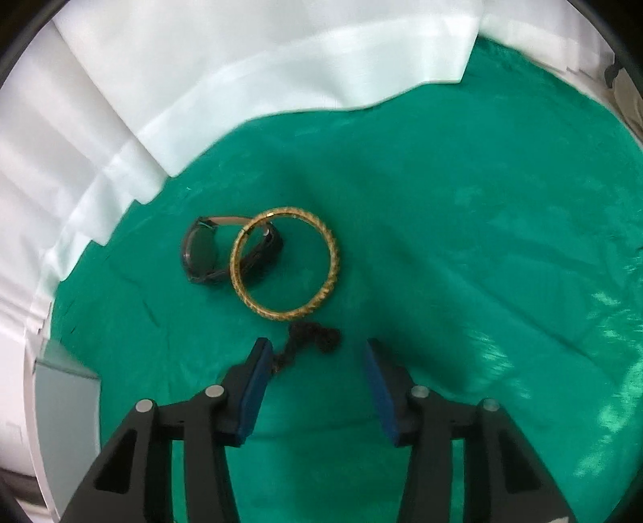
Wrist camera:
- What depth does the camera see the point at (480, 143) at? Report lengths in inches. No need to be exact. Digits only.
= 6
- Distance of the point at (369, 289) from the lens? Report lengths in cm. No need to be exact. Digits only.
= 13
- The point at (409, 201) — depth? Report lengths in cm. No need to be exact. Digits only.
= 14
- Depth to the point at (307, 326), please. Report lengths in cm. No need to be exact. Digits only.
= 13
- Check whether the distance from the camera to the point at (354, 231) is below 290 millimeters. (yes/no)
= Yes
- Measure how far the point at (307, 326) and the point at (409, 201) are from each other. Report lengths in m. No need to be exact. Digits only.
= 0.10
